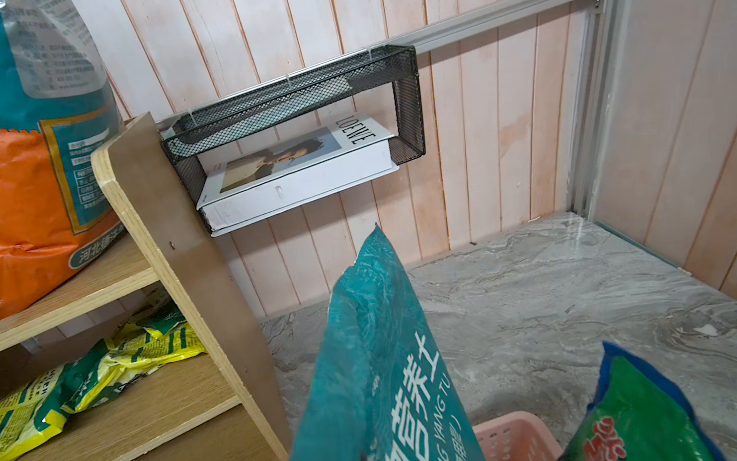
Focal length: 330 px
What is the distance between the camera and the spot at x=182, y=104 in centimeters? A rough figure will do. Number only. 49
Give the depth of the spot at x=210, y=340 relative to the camera. Measure in centimeters. A rough figure will do. Number only. 25
What depth would a depth sensor at the camera report for the spot at x=699, y=174 in centimeters? A rough figure will do. Number only. 56
What is the distance between the camera and the spot at x=539, y=103 in centimeters? A rough figure will do. Number only. 66
Give me the depth of the spot at x=312, y=26. Measure in centimeters. A rough figure will do. Number only. 51
Is the spot at x=607, y=192 farther from the camera than the spot at x=674, y=351, or is it the other way around? spot at x=607, y=192
Could you tell me how far apart the spot at x=674, y=351 and the spot at x=539, y=103 really are in centimeters? A rough figure will do. Number only. 42
Estimate the true distance between the spot at x=607, y=192 and the spot at x=699, y=174. Measure in centimeters. A rough figure will do. Number only. 15
